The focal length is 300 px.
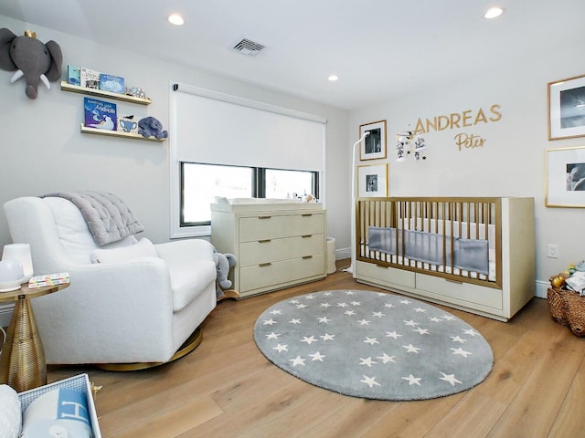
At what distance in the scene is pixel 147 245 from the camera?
81.7 inches

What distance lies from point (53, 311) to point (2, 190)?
4.03 ft

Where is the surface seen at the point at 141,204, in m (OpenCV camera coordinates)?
(-1.32, -0.12, 2.64)

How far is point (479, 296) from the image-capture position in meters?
2.26

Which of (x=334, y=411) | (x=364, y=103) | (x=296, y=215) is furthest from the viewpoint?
(x=364, y=103)

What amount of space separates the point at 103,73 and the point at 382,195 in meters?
3.12

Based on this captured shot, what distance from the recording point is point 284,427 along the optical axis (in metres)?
1.20

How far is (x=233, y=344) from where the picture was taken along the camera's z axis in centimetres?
188

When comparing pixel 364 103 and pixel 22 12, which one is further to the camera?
pixel 364 103

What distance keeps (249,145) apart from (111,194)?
150 centimetres

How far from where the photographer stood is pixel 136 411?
1284 millimetres

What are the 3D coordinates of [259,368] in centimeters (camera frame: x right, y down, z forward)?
(-18, 80, 162)

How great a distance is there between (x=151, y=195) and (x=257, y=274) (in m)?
1.18

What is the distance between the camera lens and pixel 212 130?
299 centimetres

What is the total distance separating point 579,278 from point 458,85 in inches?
83.1

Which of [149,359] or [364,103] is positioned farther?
[364,103]

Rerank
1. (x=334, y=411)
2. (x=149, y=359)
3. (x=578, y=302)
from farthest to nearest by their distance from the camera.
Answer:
(x=578, y=302) → (x=149, y=359) → (x=334, y=411)

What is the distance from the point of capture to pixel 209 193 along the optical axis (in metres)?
3.14

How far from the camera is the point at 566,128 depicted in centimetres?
250

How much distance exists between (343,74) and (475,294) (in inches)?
90.6

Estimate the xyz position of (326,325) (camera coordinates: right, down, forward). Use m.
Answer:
(0.24, 0.74, 2.10)

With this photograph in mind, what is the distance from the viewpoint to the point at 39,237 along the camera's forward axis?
58.9 inches

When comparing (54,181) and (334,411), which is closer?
(334,411)
